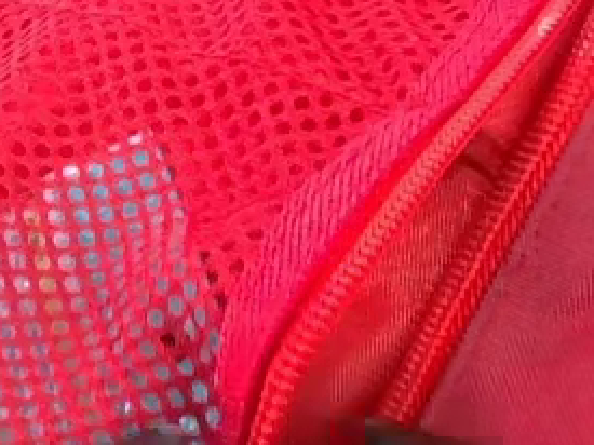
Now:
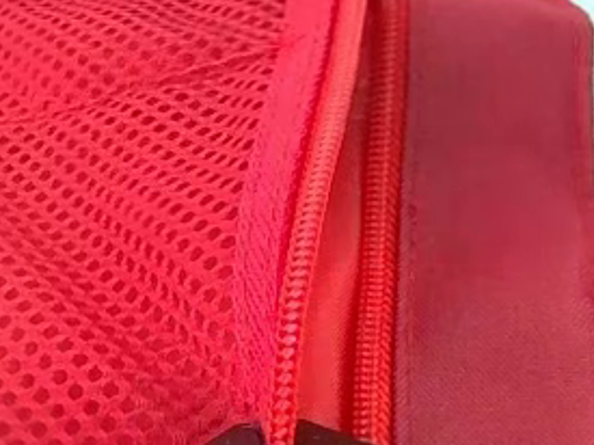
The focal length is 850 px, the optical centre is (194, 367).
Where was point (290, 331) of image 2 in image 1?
moved
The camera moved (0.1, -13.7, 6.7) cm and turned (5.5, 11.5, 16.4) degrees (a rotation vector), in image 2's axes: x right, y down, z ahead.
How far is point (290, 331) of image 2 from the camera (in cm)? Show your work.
Match in image 1: it moved, so can't triangulate
Estimated depth ≈ 9.8 cm
